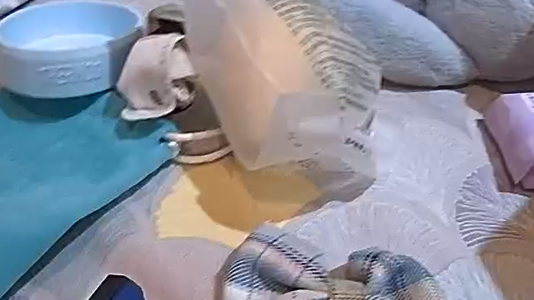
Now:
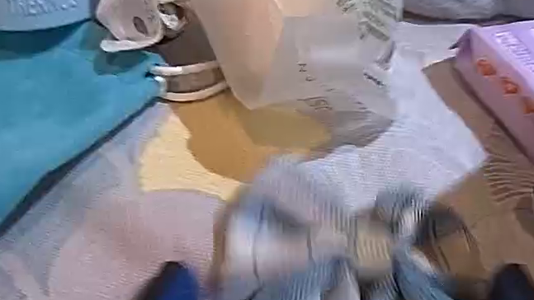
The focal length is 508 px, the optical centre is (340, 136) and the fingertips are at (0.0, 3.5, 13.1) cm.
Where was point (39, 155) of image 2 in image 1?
[69, 205]
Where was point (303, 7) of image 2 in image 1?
[293, 85]
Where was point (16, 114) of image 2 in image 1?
[48, 170]
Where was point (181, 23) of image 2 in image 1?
[191, 96]
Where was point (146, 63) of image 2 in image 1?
[161, 130]
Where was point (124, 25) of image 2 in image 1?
[142, 97]
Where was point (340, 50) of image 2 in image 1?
[324, 121]
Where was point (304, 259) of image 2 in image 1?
[288, 299]
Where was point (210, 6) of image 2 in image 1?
[216, 82]
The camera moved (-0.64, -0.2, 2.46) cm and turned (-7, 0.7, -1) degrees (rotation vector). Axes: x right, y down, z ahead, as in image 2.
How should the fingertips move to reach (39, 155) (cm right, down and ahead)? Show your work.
In image 1: (69, 205)
Lens distortion: too large to triangulate
Estimated depth ≈ 12.1 cm
Right of the camera ≈ -8.2 cm
Down from the camera ≈ 0.5 cm
From the fingertips = (right, down, depth) - fingertips = (-8.2, 0.5, 12.1) - (0.0, 3.5, 13.1) = (-8.2, -3.0, -1.0) cm
Would closing now pinch that exact spot? no
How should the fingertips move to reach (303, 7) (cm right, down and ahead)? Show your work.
In image 1: (293, 85)
Lens distortion: small
Corrected for the turn = (293, 85) rotated by (7, -0.7, 1) degrees = (287, 20)
Shift in x = 287 - 303 = -16 px
Pixels from centre = 287 - 340 = -53 px
Depth = (focal length * move right - pixels from centre * move ahead) / shift = (508 * (-0.64) - (-53) * 2.46) / (-16) = (-325.12 - (-130.38)) / (-16) = -194.74 / (-16) = 12.2 cm
Right of the camera = (x - centre x) * depth / focal length = (303 - 340) * 12.2 / 508 = -0.9 cm
Down from the camera = (y - centre y) * depth / focal length = (7 - 136) * 12.2 / 508 = -3.1 cm
From the fingertips = (right, down, depth) - fingertips = (-0.9, -3.1, 12.2) - (0.0, 3.5, 13.1) = (-0.9, -6.6, -0.9) cm
Would closing now pinch that exact spot? no
